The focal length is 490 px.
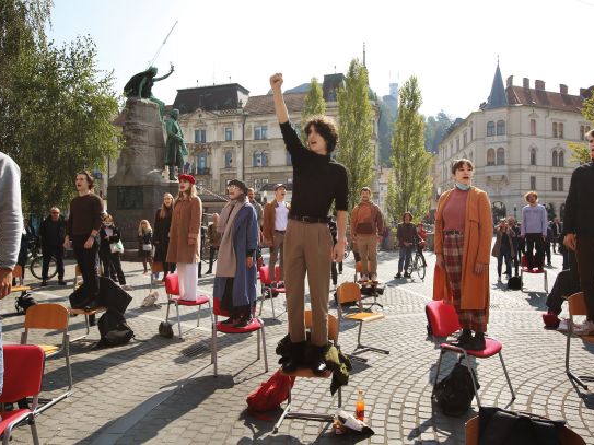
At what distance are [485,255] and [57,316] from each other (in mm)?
4121

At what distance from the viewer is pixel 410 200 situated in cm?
3598

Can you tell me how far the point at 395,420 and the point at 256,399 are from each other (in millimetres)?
1208

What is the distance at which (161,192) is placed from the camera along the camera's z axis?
61.0 ft

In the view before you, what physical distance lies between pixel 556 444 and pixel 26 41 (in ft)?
82.5

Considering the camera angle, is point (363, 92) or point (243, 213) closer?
point (243, 213)

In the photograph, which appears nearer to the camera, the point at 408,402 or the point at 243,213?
the point at 408,402

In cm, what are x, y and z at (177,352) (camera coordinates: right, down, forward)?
(-155, 169, 640)

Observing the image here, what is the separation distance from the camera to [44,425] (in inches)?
160

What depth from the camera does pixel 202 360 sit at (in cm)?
604

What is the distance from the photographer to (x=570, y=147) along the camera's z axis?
16.8 m

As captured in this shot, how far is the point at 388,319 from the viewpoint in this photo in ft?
28.1

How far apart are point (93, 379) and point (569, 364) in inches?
213

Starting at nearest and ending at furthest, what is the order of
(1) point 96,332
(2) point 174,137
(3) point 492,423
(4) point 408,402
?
(3) point 492,423, (4) point 408,402, (1) point 96,332, (2) point 174,137

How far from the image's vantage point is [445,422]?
163 inches

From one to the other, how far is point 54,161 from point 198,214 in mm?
18225

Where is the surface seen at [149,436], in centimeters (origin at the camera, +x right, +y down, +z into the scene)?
(-115, 167, 385)

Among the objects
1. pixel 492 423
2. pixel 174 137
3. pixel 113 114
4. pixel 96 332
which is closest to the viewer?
pixel 492 423

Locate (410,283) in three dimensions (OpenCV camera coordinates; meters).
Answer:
(3.21, 1.73, 13.82)

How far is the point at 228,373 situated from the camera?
5500mm

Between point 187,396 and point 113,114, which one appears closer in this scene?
point 187,396

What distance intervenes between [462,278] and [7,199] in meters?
3.97

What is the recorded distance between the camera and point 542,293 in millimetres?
11722
